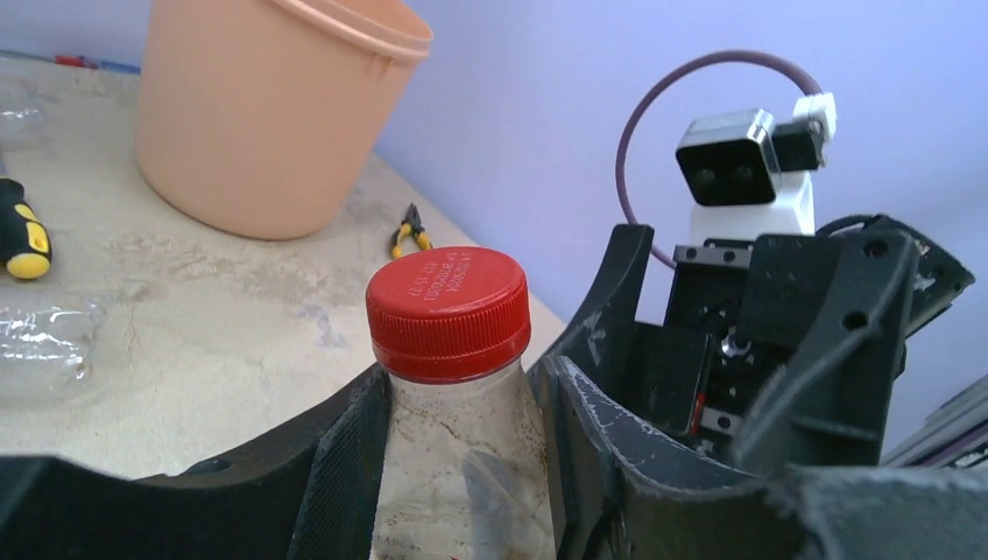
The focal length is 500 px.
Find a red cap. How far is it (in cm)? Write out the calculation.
Location: (447, 294)
Opposite edges: (370, 327), (528, 303)
Span in pixels = sqrt((528 - 370)**2 + (327 - 303)**2) = 160 px
Actual span ~ 3.8 cm
Depth = focal length * actual span / span in pixels = 500 * 3.8 / 160 = 11.9 cm
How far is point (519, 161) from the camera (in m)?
0.78
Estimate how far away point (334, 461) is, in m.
0.09
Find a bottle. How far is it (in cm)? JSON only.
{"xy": [464, 483], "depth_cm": 13.0}
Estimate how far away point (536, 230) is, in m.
0.79
